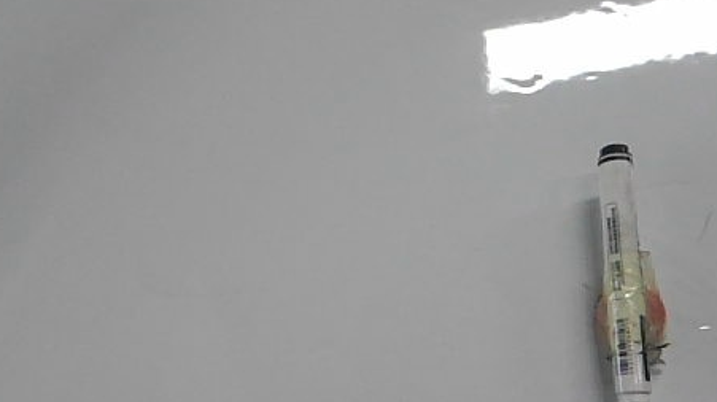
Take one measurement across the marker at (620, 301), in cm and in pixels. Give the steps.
True size ≈ 1.8 cm
Opposite edges: (603, 302), (645, 300)
Apparent size = √((645 − 603)² + (302 − 300)²) = 42 px
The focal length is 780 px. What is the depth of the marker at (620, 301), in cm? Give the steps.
Distance = focal length × true size / apparent size = 780 × 1.8 / 42 = 33.4 cm
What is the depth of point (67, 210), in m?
0.39
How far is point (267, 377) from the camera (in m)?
0.35
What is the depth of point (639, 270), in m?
0.34
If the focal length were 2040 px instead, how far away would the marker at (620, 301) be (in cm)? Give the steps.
Distance = focal length × true size / apparent size = 2040 × 1.8 / 42 = 87.4 cm
